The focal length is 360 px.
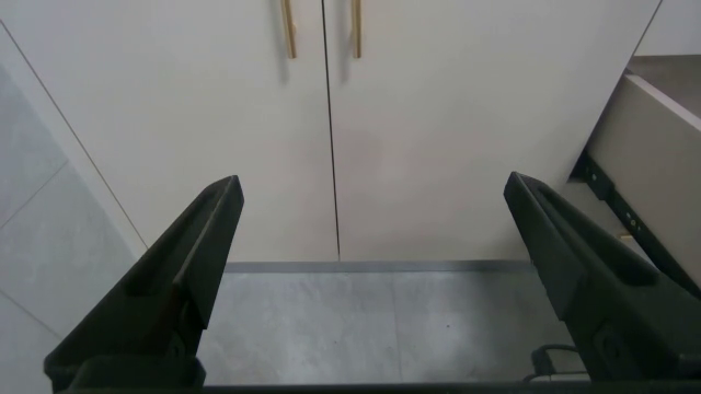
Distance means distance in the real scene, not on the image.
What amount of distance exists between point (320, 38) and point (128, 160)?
1.226 ft

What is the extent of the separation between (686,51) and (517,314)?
0.55 metres

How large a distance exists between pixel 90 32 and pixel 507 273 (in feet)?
2.96

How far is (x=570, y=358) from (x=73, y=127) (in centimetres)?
97.5

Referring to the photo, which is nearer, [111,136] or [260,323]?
[111,136]

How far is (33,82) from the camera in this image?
49.9 cm

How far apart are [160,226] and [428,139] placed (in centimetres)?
52.1

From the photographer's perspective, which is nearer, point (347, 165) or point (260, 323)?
point (347, 165)

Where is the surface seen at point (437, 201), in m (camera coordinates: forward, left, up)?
(0.647, -0.167, -0.002)

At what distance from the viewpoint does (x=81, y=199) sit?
61.2cm

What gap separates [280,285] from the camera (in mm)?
847

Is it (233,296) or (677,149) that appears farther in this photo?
(233,296)

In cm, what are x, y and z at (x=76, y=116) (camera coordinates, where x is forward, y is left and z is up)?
(53.2, 39.6, 12.4)

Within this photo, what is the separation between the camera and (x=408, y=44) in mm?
459

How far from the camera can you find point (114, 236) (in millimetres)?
691

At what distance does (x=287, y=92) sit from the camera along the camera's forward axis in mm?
507

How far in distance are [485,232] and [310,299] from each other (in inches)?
16.02

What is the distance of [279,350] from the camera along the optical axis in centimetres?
73.7

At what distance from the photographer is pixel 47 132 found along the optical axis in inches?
21.58

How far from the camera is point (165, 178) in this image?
613mm

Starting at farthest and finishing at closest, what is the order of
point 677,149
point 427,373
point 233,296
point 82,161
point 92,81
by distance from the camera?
point 233,296 > point 427,373 > point 82,161 > point 92,81 > point 677,149

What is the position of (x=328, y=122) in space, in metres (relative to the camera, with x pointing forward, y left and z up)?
(0.538, 0.025, 0.117)

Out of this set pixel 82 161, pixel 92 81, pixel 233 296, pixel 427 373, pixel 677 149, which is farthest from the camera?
pixel 233 296
